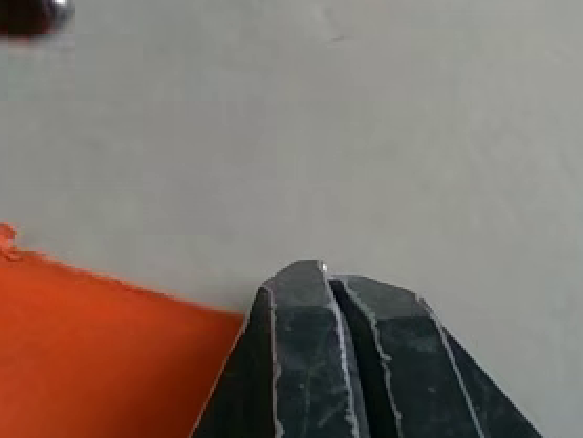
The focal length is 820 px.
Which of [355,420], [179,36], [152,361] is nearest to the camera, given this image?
[355,420]

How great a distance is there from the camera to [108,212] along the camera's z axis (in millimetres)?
106

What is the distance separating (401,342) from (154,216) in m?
0.044

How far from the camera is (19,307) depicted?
0.318ft

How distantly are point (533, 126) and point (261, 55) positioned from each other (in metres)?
0.041

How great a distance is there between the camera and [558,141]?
0.115m

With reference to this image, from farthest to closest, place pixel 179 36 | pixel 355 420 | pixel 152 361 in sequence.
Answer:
pixel 179 36 > pixel 152 361 > pixel 355 420

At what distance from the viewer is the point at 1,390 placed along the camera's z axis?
91 mm

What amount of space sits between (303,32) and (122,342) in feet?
0.180

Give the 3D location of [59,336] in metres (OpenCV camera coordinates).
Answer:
(-0.027, 0.014, 0.096)

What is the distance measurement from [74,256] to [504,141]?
2.38 inches

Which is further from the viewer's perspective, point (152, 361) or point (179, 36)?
point (179, 36)

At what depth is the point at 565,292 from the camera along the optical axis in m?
0.103

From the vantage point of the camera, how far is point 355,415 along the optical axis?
0.066m

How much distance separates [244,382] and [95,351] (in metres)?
0.030

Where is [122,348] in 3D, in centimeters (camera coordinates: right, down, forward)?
(-2.0, 1.5, 9.7)

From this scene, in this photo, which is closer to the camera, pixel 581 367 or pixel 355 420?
pixel 355 420

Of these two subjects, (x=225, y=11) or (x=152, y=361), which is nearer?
(x=152, y=361)

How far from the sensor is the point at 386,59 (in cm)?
12.2

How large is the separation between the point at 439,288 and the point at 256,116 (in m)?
0.035

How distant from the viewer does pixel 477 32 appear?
125mm

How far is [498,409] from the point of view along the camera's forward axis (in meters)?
0.069

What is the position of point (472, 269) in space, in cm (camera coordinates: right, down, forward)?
(2.3, 0.6, 10.5)
